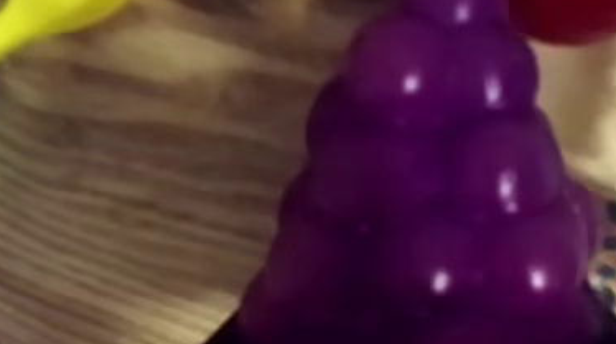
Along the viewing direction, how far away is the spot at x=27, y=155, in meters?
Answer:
approximately 0.180 m
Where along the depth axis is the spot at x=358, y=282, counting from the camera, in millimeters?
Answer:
approximately 98 mm
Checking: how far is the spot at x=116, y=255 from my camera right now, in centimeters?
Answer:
approximately 19.1 cm
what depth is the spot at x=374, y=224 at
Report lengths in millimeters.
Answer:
approximately 97 mm
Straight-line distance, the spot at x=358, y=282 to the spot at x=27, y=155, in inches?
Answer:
approximately 5.0 in
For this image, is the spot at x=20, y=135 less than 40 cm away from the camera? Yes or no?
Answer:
yes
